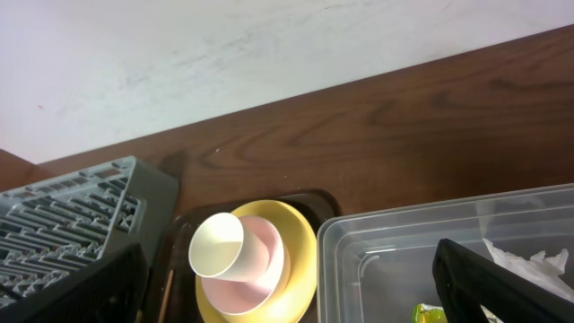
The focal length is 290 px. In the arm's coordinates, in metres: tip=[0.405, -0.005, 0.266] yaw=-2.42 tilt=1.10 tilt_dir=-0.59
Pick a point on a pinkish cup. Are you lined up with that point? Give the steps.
Pinkish cup: at (273, 266)
Spot straight below the gripper: below the image
Offset right in the image ≈ -0.133 m
Offset up in the image ≈ 0.073 m
Image right, in the arm's axes = (cos(yaw), sin(yaw)) = (cos(-2.42), sin(-2.42)) = (-0.751, -0.661)
Image up, in the arm's axes = (-sin(yaw), cos(yaw)) = (0.661, -0.751)
Move = offset right · image right + offset up · image up = -0.133 · (-0.751, -0.661) + 0.073 · (0.661, -0.751) = (0.148, 0.033) m
New position = tip + move = (0.405, -0.005) + (0.148, 0.033) = (0.553, 0.028) m
Length of the move = √(0.148² + 0.033²) = 0.152 m
Lined up (within 0.02 m)? 0.152 ≥ 0.02, so no
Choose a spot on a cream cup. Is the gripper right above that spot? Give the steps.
Cream cup: at (220, 247)
Spot straight below the gripper: below the image
Offset right in the image ≈ -0.175 m
Offset up in the image ≈ 0.085 m
Image right, in the arm's axes = (cos(yaw), sin(yaw)) = (cos(-2.42), sin(-2.42)) = (-0.751, -0.661)
Image up, in the arm's axes = (-sin(yaw), cos(yaw)) = (0.661, -0.751)
Move = offset right · image right + offset up · image up = -0.175 · (-0.751, -0.661) + 0.085 · (0.661, -0.751) = (0.188, 0.052) m
New position = tip + move = (0.405, -0.005) + (0.188, 0.052) = (0.593, 0.047) m
Length of the move = √(0.188² + 0.052²) = 0.195 m
Lined up (within 0.02 m)? 0.195 ≥ 0.02, so no
